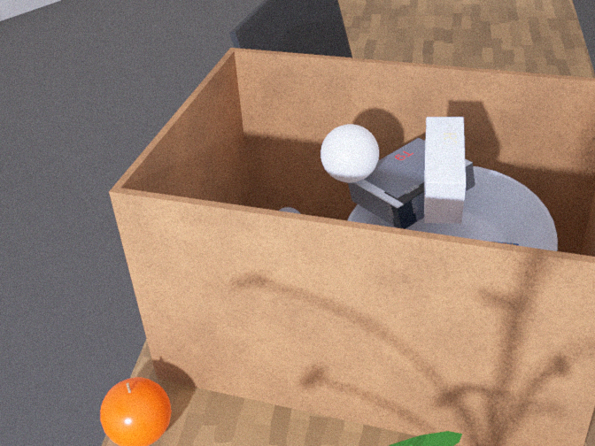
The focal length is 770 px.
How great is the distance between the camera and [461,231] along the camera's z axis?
28.01 inches

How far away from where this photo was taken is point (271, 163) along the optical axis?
0.856 m

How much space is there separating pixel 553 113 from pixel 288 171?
0.288m

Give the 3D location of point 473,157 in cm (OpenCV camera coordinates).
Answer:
(17.7, -6.5, 77.3)

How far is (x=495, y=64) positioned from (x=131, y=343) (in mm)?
1023

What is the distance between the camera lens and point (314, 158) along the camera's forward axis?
2.735ft

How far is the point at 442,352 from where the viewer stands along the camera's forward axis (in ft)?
1.942

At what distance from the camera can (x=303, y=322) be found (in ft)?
2.032

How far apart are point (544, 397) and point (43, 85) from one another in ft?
8.376

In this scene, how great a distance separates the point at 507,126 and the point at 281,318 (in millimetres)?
299

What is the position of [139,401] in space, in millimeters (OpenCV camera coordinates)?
(-133, 150, 642)

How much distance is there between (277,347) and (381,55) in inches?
28.43

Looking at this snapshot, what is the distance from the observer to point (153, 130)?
249.3cm

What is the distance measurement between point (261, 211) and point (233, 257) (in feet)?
0.178

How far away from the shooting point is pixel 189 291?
63.9 cm

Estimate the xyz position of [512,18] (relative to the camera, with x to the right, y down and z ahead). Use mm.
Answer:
(371, -354, 1328)

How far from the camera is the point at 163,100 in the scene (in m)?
2.650

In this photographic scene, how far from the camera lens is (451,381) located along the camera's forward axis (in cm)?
60.9

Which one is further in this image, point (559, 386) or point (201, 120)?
point (201, 120)
